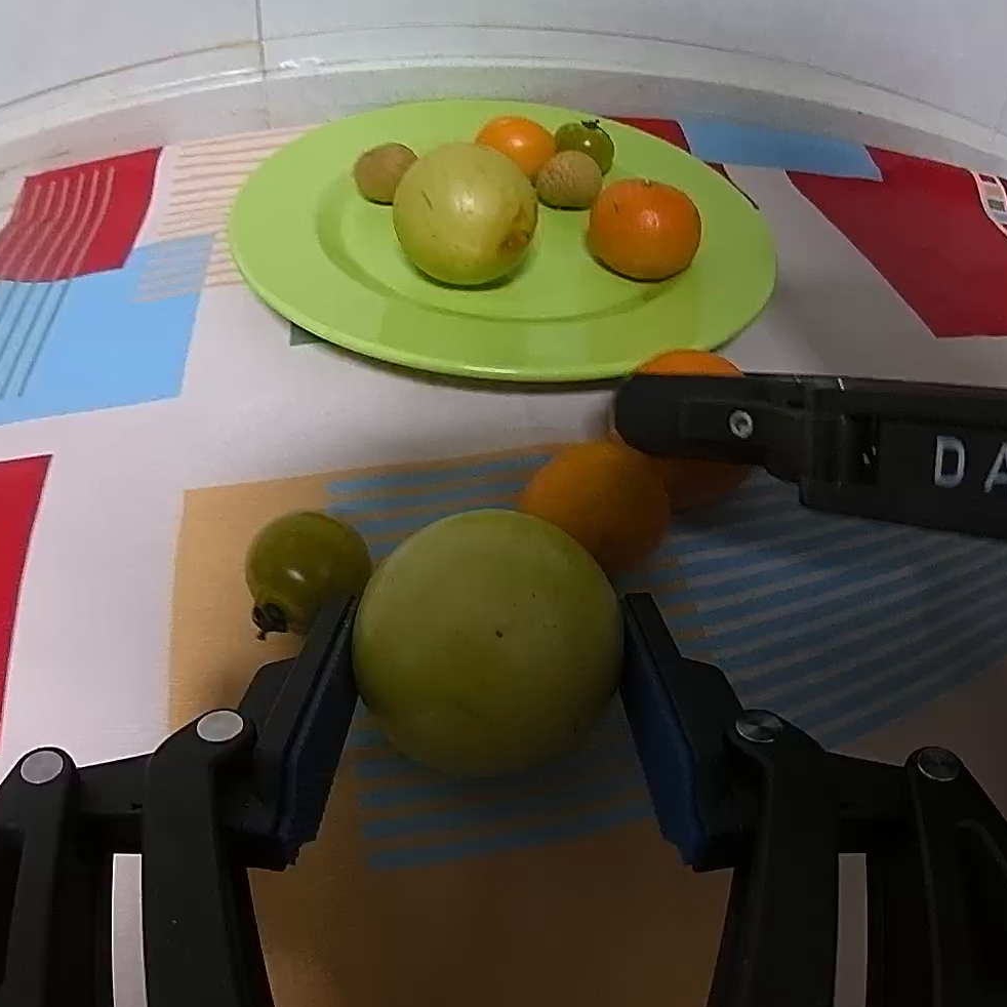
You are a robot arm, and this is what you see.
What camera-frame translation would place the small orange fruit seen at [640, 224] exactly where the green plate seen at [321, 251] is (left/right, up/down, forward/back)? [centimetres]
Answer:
11.5 to the left, then 0.8 down, then 0.7 forward
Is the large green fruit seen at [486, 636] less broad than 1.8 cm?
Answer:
No
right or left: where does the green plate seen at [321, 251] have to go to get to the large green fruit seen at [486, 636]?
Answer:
right
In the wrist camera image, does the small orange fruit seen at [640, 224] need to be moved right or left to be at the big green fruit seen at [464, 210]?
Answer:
left
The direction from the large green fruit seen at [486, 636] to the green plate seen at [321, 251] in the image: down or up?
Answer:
up
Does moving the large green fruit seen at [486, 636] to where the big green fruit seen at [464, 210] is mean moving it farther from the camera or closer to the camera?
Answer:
farther
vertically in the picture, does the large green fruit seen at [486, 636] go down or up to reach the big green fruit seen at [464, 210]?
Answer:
up
